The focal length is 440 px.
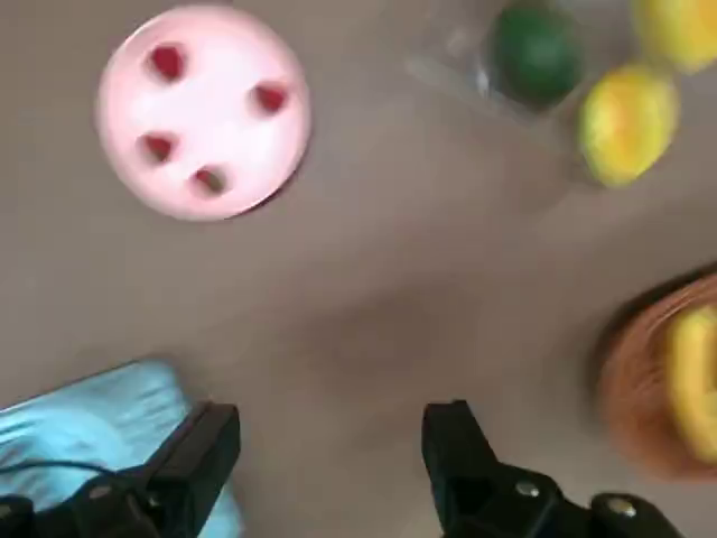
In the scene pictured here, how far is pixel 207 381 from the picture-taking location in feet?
1.675

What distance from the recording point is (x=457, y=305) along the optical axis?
511mm

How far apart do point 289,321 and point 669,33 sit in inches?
17.42

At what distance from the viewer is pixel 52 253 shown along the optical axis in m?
0.470

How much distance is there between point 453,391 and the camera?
53.3 centimetres

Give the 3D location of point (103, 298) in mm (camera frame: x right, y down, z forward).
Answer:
(-290, 28, 483)

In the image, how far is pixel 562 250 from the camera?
50.5 centimetres

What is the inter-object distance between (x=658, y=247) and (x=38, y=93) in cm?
70.1

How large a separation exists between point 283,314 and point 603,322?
38.6 cm

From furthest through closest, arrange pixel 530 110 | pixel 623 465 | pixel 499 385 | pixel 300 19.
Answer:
pixel 623 465, pixel 499 385, pixel 530 110, pixel 300 19

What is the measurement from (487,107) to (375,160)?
13.4 centimetres

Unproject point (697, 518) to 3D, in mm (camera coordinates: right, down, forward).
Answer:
(463, 338, 596)

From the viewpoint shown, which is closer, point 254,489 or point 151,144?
point 151,144

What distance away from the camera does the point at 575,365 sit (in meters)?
0.537

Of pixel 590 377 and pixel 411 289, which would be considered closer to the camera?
pixel 411 289

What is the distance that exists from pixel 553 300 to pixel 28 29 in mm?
627

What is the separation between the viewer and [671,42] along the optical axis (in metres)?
0.350

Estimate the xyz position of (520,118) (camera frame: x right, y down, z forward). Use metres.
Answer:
(0.173, -0.170, 0.471)

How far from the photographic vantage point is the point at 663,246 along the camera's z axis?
0.512 metres

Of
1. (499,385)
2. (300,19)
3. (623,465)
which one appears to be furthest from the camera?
(623,465)

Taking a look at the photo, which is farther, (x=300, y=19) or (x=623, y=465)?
(x=623, y=465)

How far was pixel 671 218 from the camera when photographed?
505 millimetres

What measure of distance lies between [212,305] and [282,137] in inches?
7.99
